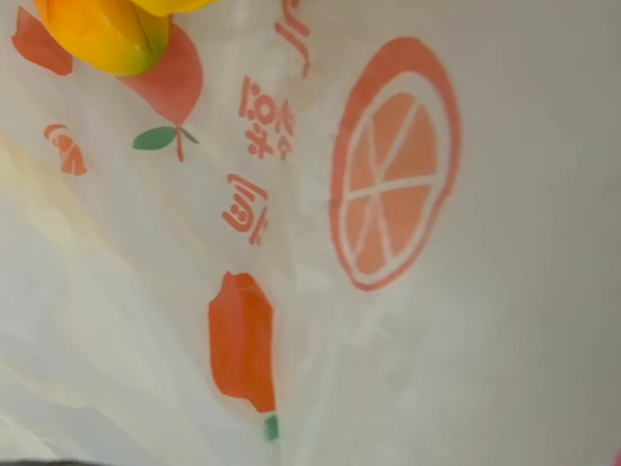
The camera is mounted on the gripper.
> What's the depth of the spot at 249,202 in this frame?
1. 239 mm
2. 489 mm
1
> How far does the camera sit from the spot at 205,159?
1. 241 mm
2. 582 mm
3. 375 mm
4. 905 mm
1
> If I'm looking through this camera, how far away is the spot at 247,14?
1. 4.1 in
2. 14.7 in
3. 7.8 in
3
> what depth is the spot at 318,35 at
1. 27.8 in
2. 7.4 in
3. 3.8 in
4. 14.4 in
2
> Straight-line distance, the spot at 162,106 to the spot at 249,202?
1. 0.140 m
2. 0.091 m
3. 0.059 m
3
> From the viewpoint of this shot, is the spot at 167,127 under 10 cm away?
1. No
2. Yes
1
